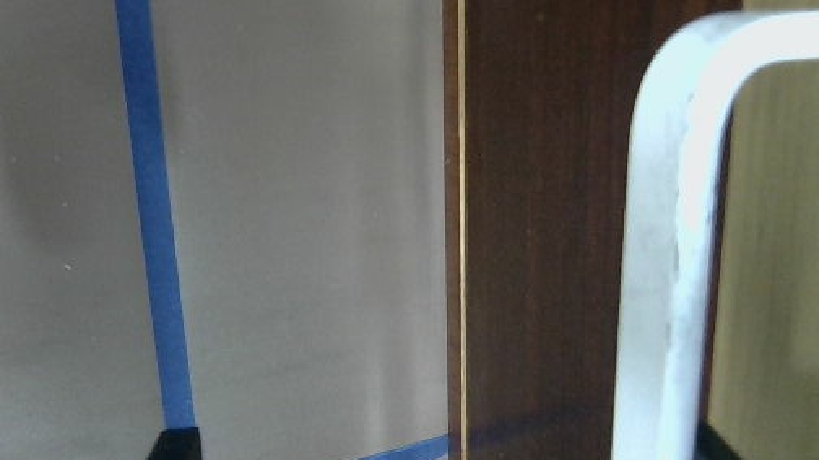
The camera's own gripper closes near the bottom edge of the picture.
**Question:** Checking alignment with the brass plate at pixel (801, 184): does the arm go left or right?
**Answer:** right

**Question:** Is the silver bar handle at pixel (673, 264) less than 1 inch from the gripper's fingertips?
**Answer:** no

